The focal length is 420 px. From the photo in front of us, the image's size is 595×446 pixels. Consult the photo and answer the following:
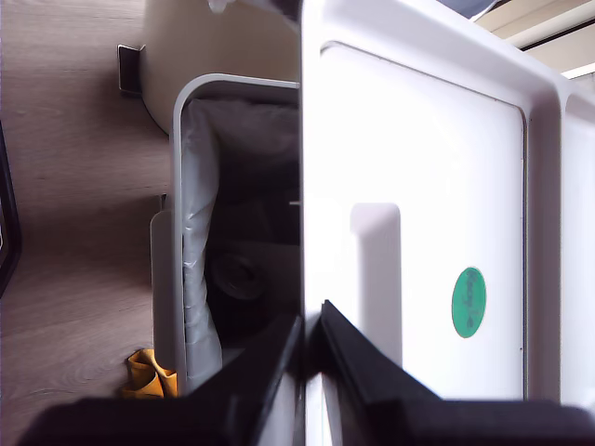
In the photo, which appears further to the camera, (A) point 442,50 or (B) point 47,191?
(B) point 47,191

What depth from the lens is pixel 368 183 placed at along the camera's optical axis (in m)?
0.172

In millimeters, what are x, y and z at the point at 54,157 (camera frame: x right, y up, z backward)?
(-465, 123, -797)

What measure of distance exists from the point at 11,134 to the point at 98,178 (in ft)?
0.524

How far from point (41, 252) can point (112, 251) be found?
120 millimetres

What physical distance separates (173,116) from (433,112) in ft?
0.436

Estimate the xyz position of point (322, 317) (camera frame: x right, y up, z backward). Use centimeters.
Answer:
(0.5, -2.6, -11.6)

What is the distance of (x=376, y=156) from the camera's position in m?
0.176

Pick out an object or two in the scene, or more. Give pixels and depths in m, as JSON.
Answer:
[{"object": "lid", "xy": [418, 214], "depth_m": 0.194}]

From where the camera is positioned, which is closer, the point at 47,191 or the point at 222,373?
the point at 222,373

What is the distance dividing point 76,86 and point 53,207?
23.4 centimetres

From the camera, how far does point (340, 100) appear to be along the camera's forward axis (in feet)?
0.538

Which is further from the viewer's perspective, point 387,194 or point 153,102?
point 153,102

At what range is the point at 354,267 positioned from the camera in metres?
0.167

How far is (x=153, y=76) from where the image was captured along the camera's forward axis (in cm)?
73.5

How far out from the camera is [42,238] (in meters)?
0.795

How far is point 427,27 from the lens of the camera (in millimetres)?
166

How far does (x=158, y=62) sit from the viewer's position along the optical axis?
0.685 m
